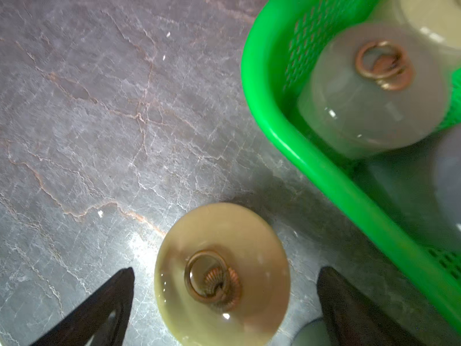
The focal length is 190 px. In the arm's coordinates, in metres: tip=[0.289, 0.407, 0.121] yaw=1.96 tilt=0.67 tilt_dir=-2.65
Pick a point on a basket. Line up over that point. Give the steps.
Basket: at (276, 61)
Where the gripper would land: (224, 279)
Offset right in the image ≈ 0.035 m
Offset up in the image ≈ 0.130 m
Image right, in the arm's axes = (cos(yaw), sin(yaw)) = (cos(1.96), sin(1.96)) = (-0.379, 0.925)
Image up, in the arm's axes = (-sin(yaw), cos(yaw)) = (-0.925, -0.379)
Move = offset right × image right + offset up × image up = 0.035 × (-0.379, 0.925) + 0.130 × (-0.925, -0.379) = (-0.134, -0.017) m
Goal = tip + move = (0.289, 0.407) + (-0.134, -0.017) = (0.155, 0.390) m
Distance to move = √((-0.134)² + (-0.017)²) = 0.135 m
Lined up before moving (within 0.02 m)? 0.135 ≥ 0.02, so no
